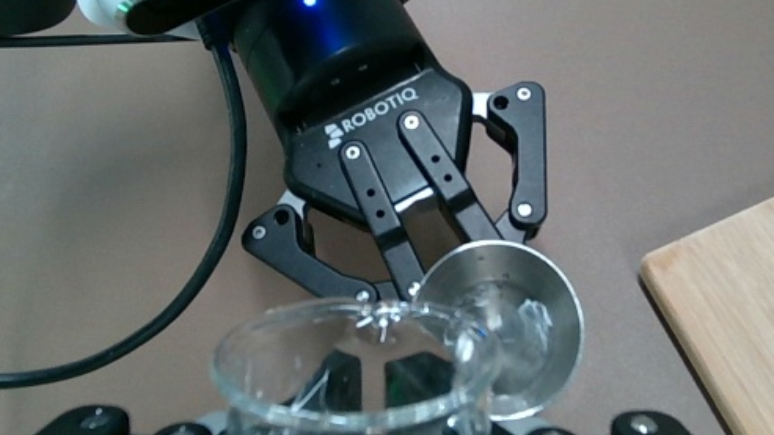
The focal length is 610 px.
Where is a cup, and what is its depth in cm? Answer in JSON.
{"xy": [360, 426], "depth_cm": 9.8}
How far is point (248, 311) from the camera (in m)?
0.340
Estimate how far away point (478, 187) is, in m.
0.343
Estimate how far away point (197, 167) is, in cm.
39.9
